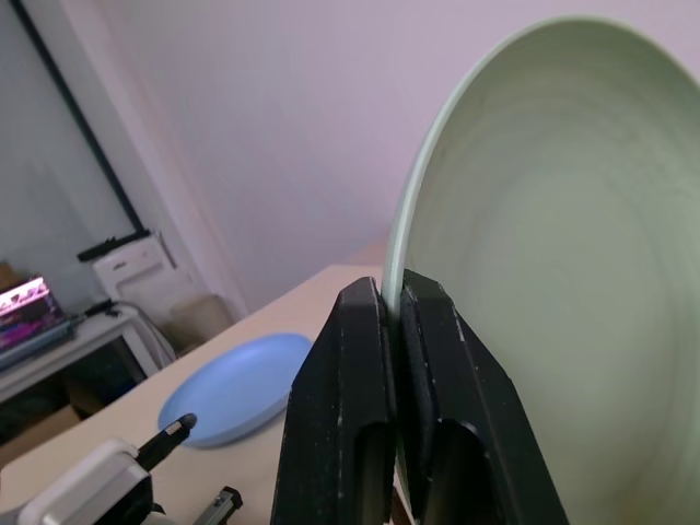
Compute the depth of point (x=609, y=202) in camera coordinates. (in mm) 153 millimeters.
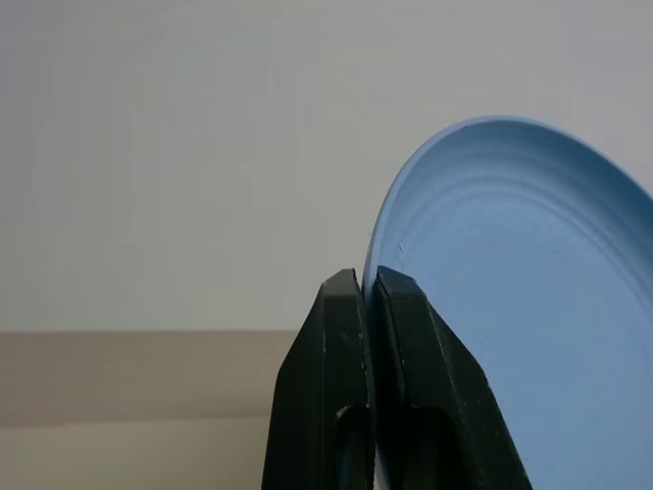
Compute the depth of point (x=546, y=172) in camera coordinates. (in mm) 174 millimeters.
